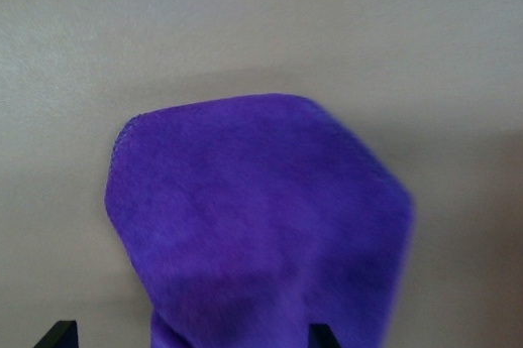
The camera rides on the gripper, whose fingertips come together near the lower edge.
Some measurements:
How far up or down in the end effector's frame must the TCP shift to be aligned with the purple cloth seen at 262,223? It's 1.6 in up.
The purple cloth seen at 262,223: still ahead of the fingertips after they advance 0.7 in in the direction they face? Yes.
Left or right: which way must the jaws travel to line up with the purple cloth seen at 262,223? Should be right.
